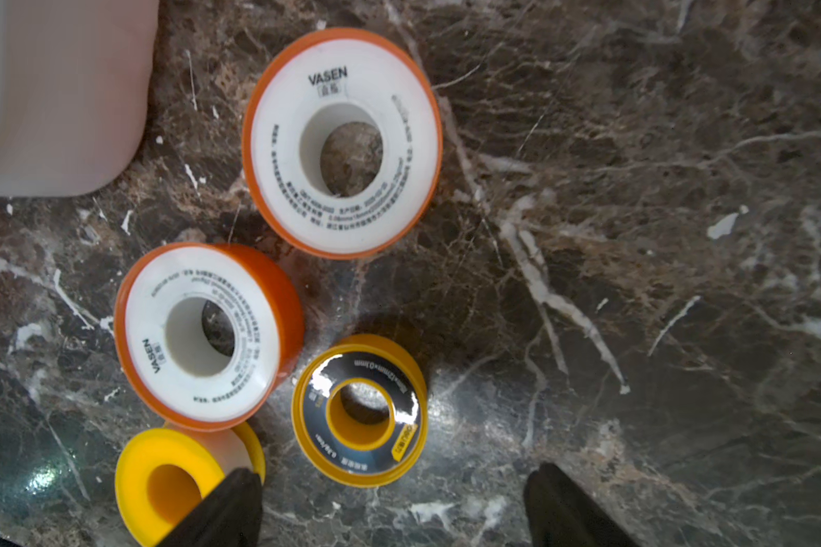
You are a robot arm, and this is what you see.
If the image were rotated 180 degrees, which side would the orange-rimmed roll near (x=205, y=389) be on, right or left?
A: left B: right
B

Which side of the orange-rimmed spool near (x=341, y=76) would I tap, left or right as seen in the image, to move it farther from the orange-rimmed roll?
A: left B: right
A

